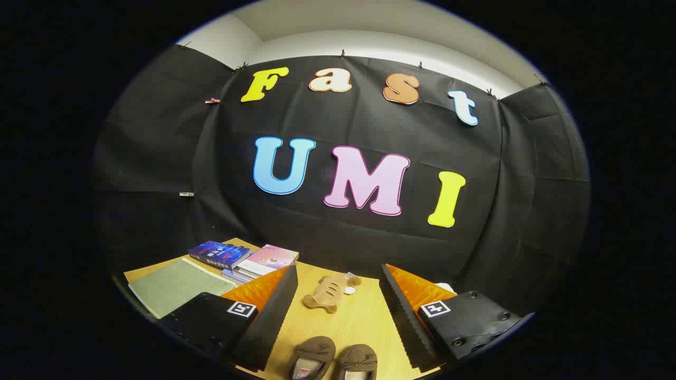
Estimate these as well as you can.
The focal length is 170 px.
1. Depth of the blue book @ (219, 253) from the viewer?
55.3 centimetres.
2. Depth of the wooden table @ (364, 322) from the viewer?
40.2 centimetres.
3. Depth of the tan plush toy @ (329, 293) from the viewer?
48.3 centimetres.
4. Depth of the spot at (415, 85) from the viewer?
68.1 centimetres.
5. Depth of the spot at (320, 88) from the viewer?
75.1 centimetres.
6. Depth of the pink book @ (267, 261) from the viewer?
56.7 centimetres.
